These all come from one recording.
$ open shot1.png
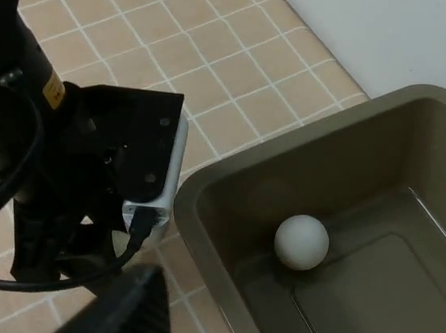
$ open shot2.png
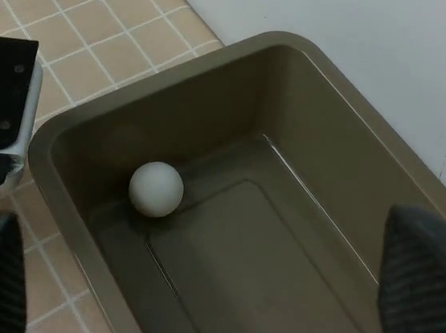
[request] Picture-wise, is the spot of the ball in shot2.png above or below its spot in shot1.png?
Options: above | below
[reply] above
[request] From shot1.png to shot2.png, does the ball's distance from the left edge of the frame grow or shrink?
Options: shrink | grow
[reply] shrink
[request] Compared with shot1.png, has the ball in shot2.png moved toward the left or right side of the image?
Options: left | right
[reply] left
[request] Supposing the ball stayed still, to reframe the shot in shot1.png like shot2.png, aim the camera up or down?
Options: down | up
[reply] down
